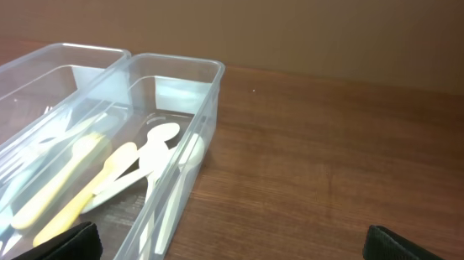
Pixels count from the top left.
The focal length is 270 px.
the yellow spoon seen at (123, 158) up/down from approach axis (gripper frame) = 91 millimeters down
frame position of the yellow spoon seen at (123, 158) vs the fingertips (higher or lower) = higher
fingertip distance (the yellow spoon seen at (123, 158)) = 275 millimeters
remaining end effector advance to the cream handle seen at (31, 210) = 151 millimeters
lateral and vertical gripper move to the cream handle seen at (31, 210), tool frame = 209 millimeters to the left, 114 millimeters down
